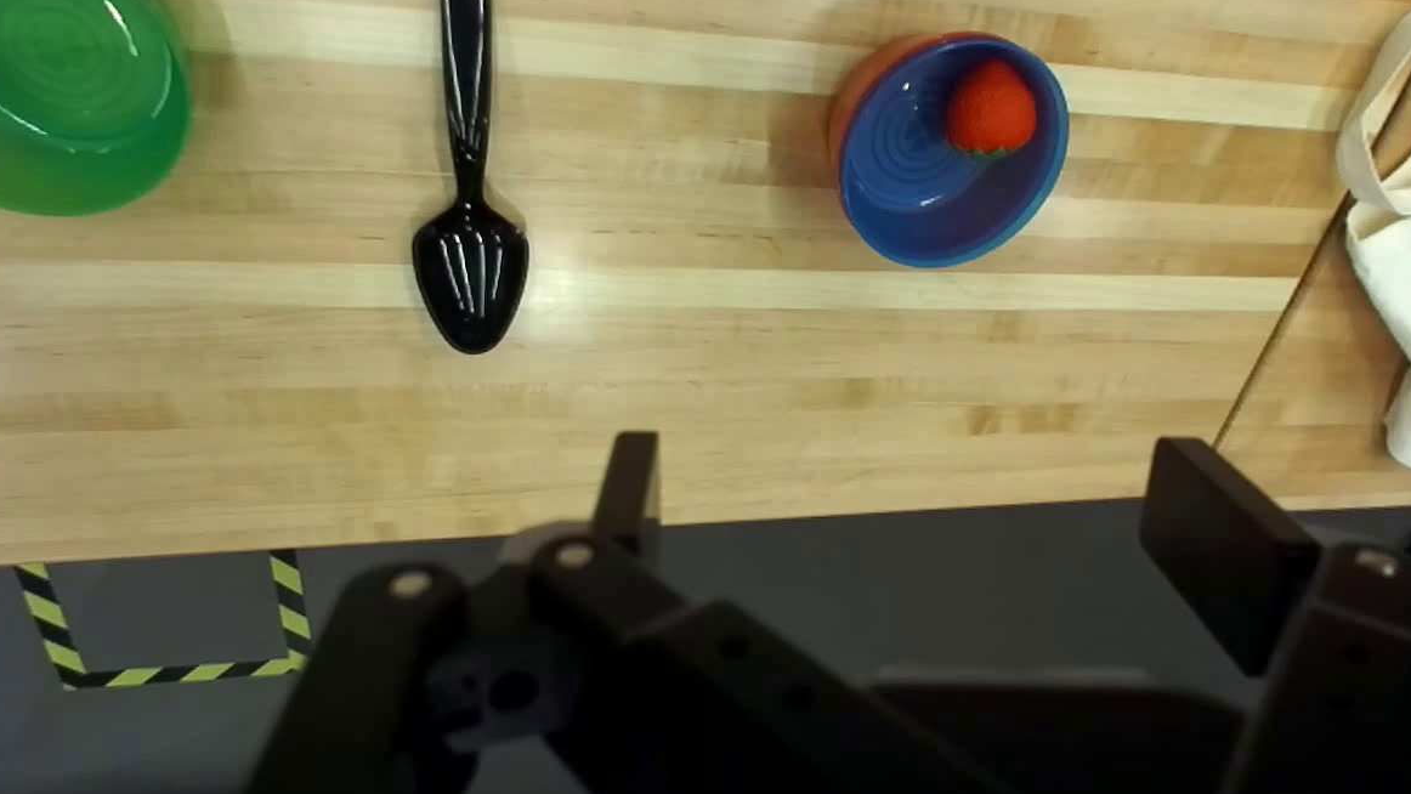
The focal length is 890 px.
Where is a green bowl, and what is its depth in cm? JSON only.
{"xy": [68, 81], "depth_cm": 38.5}
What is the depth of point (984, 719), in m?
0.088
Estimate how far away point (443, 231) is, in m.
0.446
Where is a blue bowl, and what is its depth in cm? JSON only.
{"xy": [911, 185], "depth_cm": 49.2}
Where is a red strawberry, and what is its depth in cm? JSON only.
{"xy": [992, 109], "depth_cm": 43.4}
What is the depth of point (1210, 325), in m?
0.627
